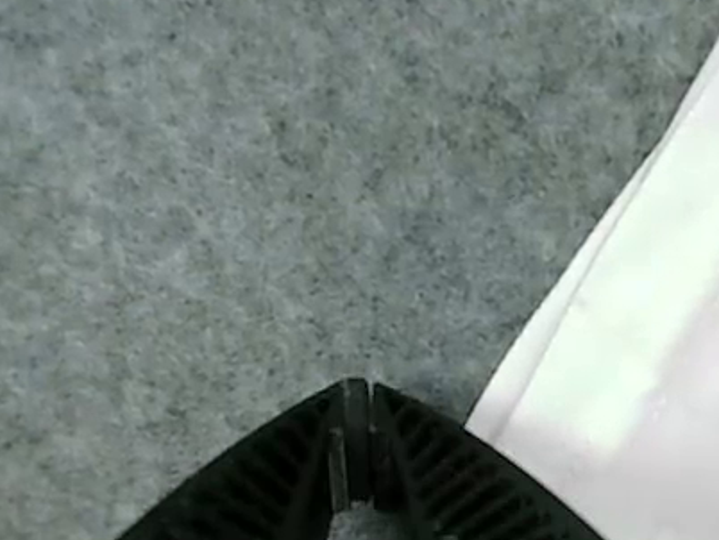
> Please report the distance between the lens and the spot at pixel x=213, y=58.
132 mm
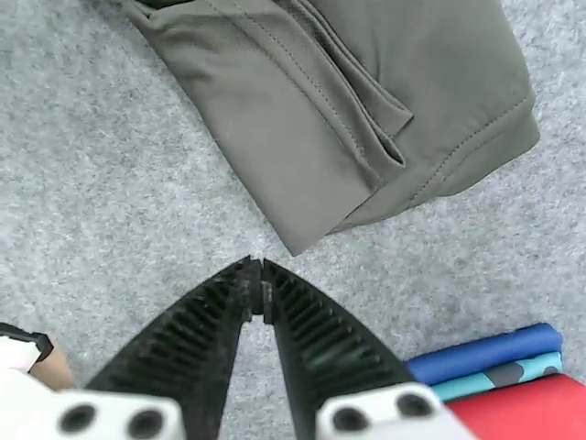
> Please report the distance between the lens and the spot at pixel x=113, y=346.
258 mm
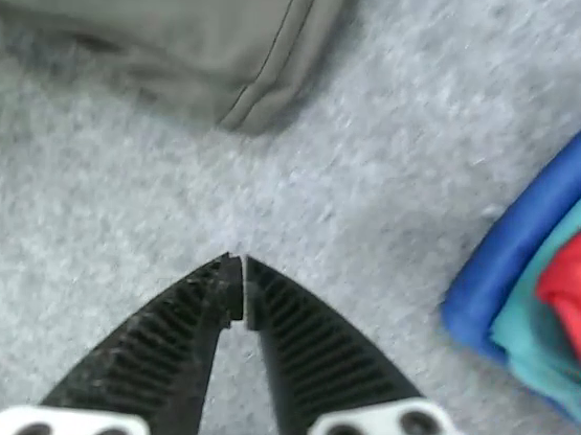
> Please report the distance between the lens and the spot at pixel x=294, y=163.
195 mm
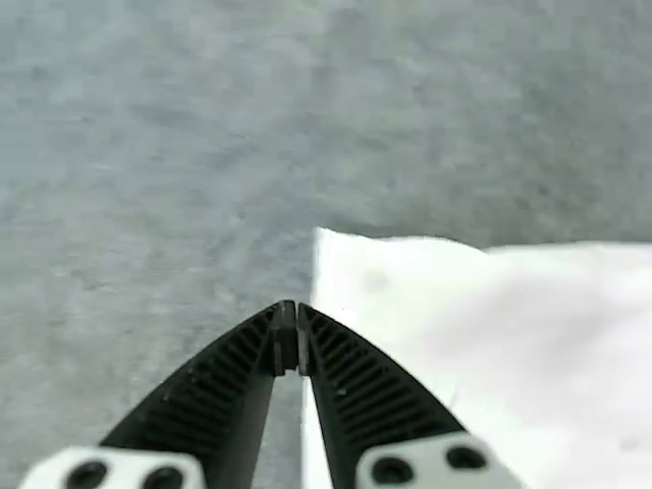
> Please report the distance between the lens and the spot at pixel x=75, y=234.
185 mm
